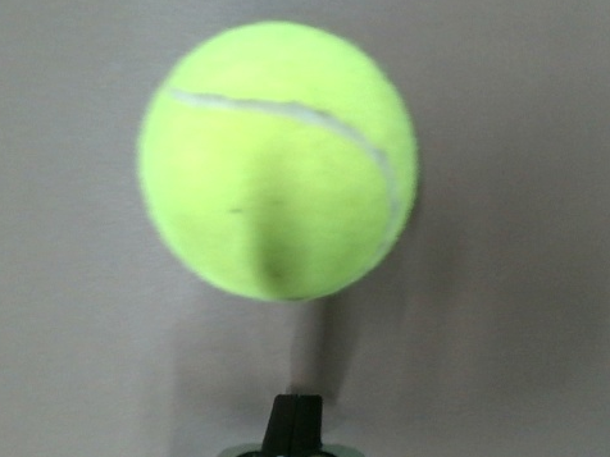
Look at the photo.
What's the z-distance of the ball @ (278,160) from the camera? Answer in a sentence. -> It's 10cm away.
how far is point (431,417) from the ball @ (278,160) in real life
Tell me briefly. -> Roughly 11cm in a straight line.
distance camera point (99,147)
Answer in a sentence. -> It's 16cm away.
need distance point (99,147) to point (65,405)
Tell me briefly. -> Straight line: 8cm.
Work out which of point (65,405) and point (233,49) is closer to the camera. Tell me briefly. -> Point (233,49).
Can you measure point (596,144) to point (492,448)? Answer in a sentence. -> They're about 10cm apart.
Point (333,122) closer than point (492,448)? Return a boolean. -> true
